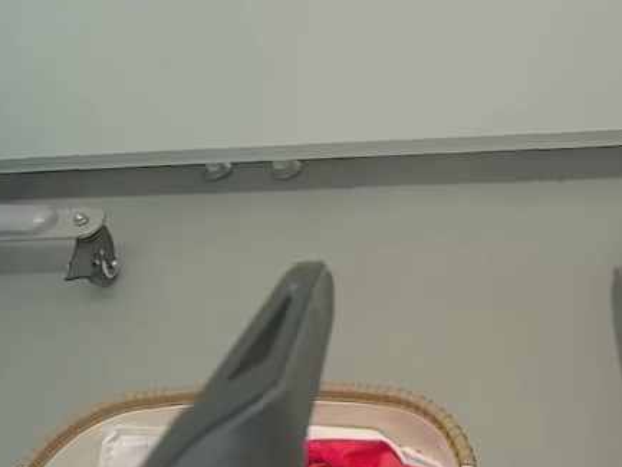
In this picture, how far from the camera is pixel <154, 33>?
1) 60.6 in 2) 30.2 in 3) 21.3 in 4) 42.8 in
2) 30.2 in

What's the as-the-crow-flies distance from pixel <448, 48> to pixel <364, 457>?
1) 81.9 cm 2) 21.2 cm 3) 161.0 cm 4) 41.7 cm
4) 41.7 cm

